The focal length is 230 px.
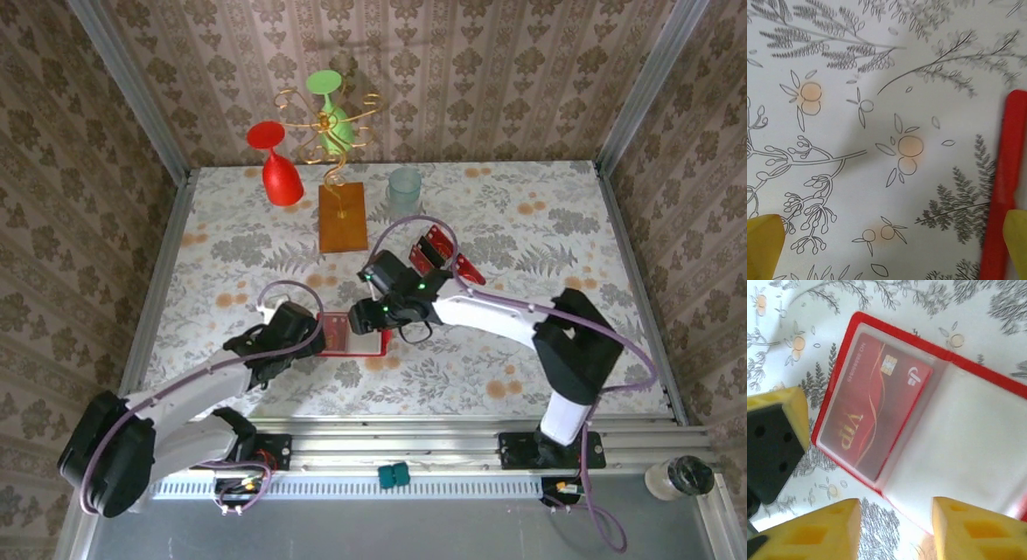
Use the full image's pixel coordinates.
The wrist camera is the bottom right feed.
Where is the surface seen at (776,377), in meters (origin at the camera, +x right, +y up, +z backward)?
(-0.096, 0.037, -0.204)

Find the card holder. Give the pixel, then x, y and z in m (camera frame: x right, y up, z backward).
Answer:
[981,456], at (0.055, -0.021, -0.132)

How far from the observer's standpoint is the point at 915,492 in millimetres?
154

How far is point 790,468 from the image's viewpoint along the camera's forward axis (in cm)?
13.8

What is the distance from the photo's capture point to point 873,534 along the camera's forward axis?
0.174 m

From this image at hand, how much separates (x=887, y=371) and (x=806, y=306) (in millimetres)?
91

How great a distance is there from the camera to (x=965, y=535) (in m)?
0.062

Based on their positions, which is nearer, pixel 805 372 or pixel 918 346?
pixel 918 346

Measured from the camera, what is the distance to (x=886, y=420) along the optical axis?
151 millimetres

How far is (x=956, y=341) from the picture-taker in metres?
0.132

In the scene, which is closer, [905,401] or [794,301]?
[905,401]

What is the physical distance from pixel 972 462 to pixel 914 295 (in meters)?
0.107

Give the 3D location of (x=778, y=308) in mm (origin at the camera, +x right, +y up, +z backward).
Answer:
(-91, 93, -195)

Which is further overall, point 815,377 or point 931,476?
point 815,377

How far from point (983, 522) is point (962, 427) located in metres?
0.073

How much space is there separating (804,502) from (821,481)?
3.1cm

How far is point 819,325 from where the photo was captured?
0.579 feet

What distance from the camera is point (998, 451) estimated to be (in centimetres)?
12.8
